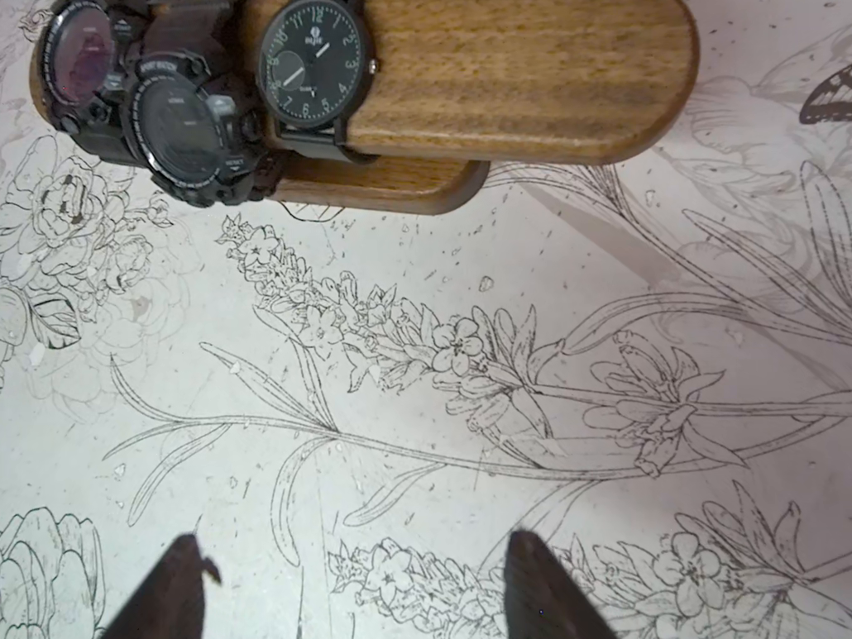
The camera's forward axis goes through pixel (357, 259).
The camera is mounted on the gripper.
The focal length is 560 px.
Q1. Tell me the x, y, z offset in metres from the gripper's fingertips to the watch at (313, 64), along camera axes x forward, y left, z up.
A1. (0.085, 0.013, 0.107)

